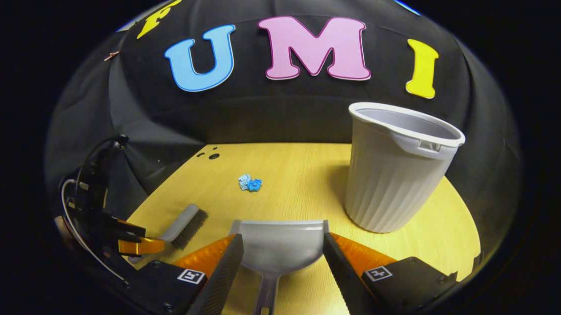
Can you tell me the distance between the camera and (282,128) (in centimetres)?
65.0

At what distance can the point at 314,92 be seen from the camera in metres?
0.516

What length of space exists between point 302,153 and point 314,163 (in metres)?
0.094

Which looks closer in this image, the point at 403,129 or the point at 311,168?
the point at 403,129

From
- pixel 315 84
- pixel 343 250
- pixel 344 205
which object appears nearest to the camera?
pixel 343 250

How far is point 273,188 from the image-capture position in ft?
1.476

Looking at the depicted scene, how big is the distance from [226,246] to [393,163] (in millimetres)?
225

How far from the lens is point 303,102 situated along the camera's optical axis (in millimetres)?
553

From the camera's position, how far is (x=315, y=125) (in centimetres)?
61.4

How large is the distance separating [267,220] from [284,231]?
0.064 m

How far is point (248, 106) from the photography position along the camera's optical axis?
595 mm

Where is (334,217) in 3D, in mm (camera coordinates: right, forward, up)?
(121, 322, -151)

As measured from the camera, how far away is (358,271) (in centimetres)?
6.4

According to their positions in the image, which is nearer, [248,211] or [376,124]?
[376,124]

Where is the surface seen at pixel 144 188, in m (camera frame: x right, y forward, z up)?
(-0.763, 0.642, -0.182)

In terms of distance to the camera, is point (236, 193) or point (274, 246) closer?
point (274, 246)

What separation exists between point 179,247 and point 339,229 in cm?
38.4

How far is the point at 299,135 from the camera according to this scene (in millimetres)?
659

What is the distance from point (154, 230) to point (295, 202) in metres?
0.441

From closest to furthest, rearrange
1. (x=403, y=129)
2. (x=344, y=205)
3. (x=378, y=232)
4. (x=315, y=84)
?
(x=403, y=129), (x=378, y=232), (x=344, y=205), (x=315, y=84)

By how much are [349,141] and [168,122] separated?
88.5cm

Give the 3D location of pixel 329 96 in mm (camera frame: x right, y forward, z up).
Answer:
(174, 515, 250)

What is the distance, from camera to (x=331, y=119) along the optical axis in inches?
22.98
